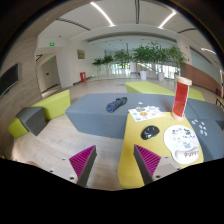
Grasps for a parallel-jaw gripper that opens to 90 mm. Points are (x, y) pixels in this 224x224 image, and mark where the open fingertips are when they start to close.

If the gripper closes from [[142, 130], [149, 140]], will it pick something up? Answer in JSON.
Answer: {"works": true}

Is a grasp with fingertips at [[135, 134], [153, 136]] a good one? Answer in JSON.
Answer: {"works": false, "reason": "finger_hits_object"}

